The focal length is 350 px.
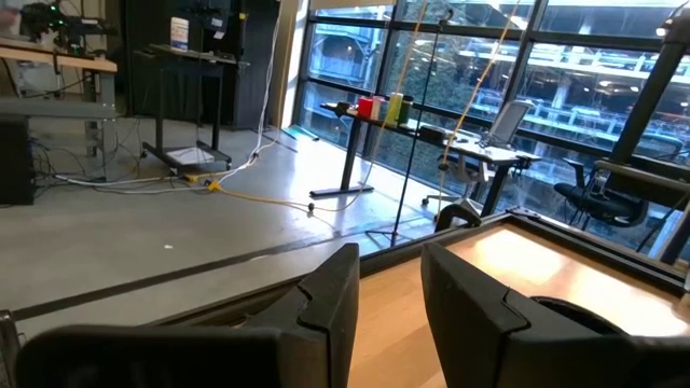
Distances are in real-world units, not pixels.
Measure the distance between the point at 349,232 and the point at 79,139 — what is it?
8.535ft

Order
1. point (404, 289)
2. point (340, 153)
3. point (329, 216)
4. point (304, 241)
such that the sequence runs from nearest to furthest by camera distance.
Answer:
point (404, 289), point (304, 241), point (329, 216), point (340, 153)

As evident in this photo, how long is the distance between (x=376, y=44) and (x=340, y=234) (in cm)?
252.1

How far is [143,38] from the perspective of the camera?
335.8 cm

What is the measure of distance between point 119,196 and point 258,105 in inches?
88.72

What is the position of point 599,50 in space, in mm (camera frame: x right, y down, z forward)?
(1953, -1138, 2676)

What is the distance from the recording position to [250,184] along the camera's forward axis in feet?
9.551

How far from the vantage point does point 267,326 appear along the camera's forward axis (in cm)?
5.8

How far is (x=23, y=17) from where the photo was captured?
1810 millimetres

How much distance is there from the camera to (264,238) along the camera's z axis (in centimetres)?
217.4

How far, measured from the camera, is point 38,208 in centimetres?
198.4

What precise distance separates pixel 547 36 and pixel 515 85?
17.22 inches

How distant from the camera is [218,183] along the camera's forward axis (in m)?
2.752

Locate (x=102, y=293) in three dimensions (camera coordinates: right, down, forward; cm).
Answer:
(-104.4, 41.2, 147.0)

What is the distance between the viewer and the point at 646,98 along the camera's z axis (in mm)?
925

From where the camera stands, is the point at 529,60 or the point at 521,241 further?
the point at 529,60

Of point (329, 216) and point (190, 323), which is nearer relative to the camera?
point (190, 323)
